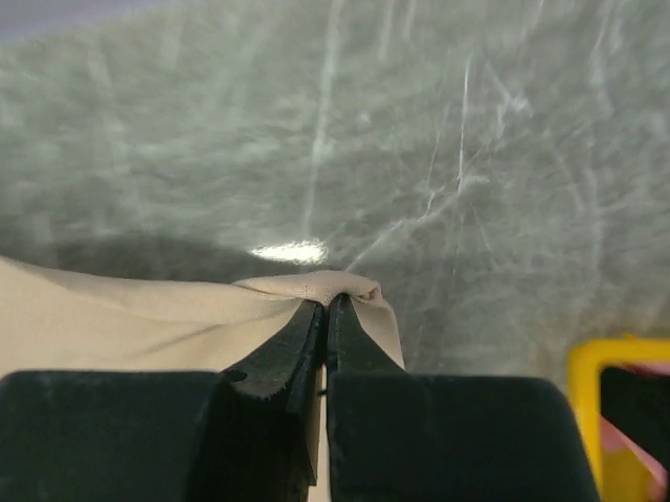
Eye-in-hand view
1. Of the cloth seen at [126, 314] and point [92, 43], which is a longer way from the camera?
point [92, 43]
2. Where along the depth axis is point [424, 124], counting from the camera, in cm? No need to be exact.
33 cm
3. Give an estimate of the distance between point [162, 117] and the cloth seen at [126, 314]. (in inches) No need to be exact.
8 in
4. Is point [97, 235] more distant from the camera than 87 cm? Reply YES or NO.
NO
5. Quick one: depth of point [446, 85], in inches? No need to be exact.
13 in
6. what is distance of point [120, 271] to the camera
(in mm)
370 mm
